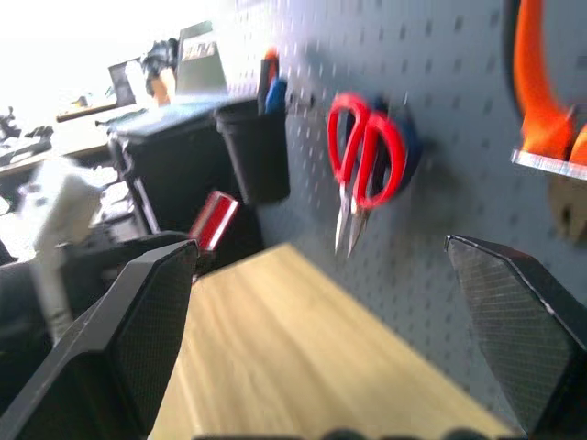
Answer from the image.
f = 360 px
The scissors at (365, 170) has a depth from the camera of 28.8 centimetres.
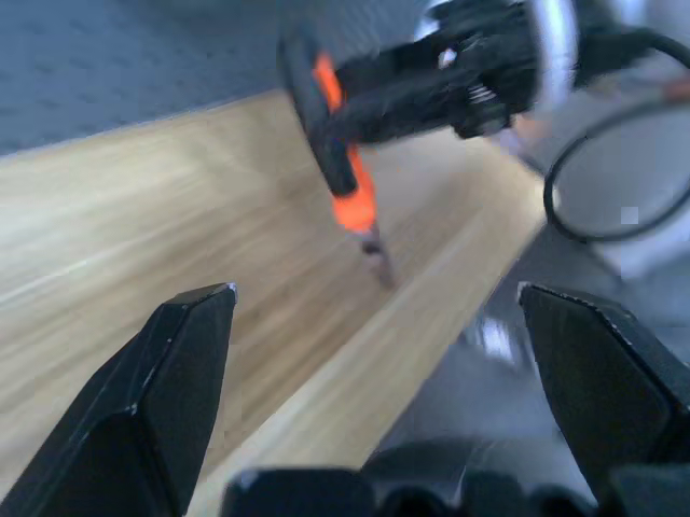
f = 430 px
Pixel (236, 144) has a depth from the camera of 34.5 centimetres.
